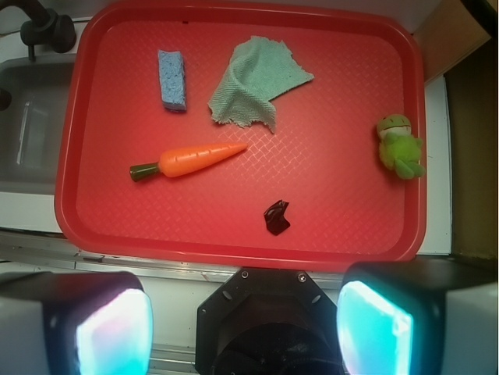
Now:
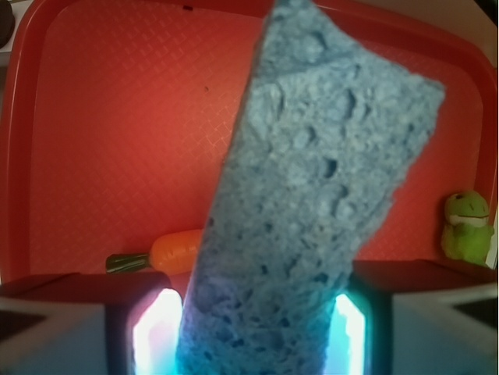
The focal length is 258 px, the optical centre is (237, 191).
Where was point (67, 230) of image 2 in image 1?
[117, 144]
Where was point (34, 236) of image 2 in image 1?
[97, 150]
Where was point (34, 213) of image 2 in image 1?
[99, 136]
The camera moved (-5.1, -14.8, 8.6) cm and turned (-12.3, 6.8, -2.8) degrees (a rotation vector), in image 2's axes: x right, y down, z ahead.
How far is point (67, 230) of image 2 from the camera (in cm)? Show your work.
In image 1: (117, 144)
Lens distortion: too large to triangulate
Depth by eye ≈ 17.1 cm
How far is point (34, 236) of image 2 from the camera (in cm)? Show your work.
In image 1: (97, 150)
Lens distortion: too large to triangulate
Depth by eye ≈ 17.0 cm
